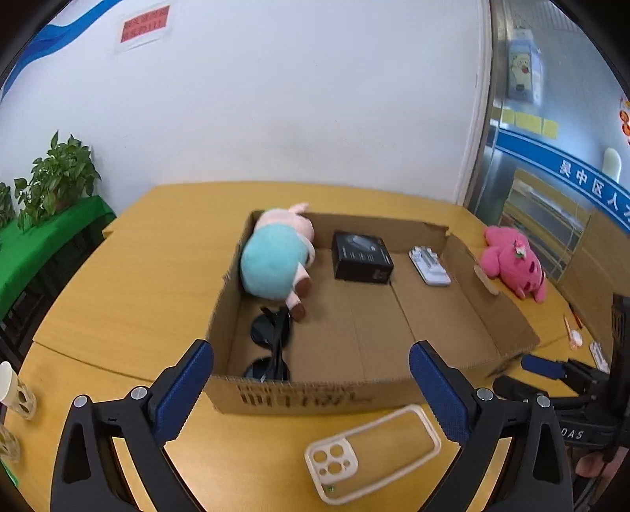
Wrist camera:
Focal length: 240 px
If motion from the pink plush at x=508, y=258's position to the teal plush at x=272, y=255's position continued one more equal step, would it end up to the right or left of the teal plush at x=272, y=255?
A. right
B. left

B.

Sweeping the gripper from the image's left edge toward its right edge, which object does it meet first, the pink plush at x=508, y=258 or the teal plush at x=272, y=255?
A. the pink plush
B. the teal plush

B.

